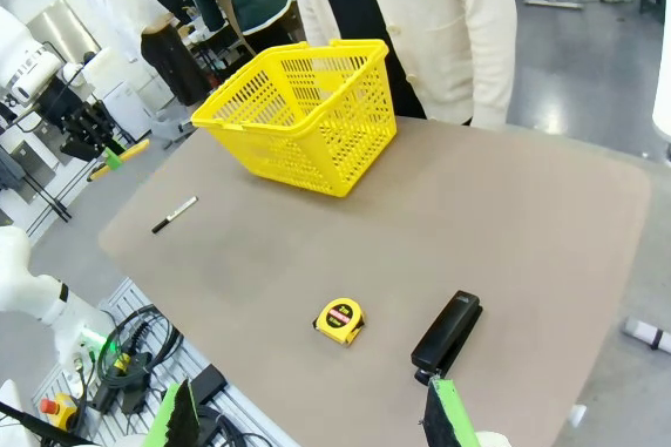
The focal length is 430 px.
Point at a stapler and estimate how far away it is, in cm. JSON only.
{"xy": [446, 331], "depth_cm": 46.4}
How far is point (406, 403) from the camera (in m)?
0.477
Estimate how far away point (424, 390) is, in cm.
47.8
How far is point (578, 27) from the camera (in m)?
2.193
